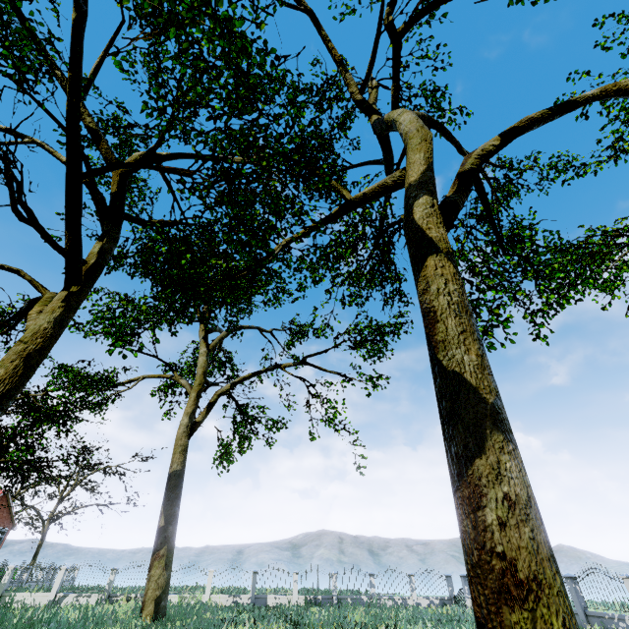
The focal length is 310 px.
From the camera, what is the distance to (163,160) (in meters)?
12.0

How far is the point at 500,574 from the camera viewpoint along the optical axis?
297cm

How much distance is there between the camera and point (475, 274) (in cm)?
1055

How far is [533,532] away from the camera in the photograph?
314cm

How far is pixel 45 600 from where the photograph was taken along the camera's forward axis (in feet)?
66.9

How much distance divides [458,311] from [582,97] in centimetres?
748

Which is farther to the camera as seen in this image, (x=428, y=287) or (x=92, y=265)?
(x=92, y=265)

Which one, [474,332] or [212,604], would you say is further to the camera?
[212,604]

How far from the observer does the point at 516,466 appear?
353 cm

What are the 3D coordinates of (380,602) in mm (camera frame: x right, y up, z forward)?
(4954, -21540, 23484)

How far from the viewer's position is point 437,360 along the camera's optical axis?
442 cm

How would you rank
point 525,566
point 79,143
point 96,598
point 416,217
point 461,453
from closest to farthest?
1. point 525,566
2. point 461,453
3. point 416,217
4. point 79,143
5. point 96,598

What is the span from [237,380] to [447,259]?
2038cm

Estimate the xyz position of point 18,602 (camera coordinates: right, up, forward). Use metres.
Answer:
(-18.95, -18.44, 20.11)

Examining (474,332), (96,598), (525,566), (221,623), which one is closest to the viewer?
(525,566)

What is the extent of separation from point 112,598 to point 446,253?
2991 cm

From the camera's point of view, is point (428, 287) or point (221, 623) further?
point (221, 623)

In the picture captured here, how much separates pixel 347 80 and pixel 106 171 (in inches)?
395

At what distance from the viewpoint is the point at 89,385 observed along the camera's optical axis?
23.1 meters

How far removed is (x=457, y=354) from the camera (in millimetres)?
4238

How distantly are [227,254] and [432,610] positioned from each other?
25832 mm

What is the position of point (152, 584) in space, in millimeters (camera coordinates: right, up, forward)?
(-8016, -13377, 15594)

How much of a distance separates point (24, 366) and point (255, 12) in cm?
1140
